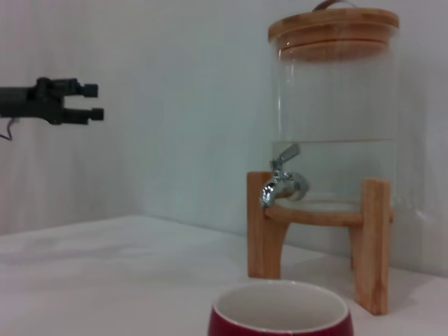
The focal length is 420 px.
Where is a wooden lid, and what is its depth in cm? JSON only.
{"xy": [334, 27], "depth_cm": 45.8}
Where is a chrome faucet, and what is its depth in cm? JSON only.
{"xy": [280, 180], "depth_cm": 47.8}
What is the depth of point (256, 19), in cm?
75.5
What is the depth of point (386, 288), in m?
0.450
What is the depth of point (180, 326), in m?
0.439
